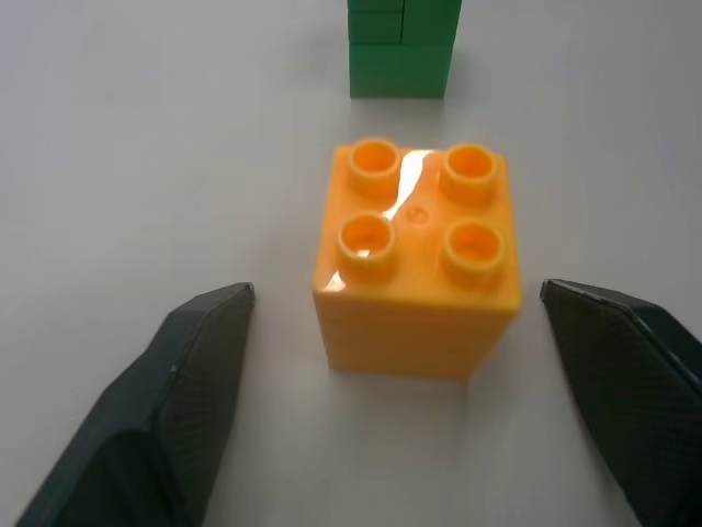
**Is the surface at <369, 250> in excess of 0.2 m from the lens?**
no

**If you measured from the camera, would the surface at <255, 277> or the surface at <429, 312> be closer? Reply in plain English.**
Between the surface at <255, 277> and the surface at <429, 312>, the one more in the foreground is the surface at <429, 312>.

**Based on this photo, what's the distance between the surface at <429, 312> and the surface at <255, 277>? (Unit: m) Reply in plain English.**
The direct distance between the surface at <429, 312> and the surface at <255, 277> works out to 0.049 m.

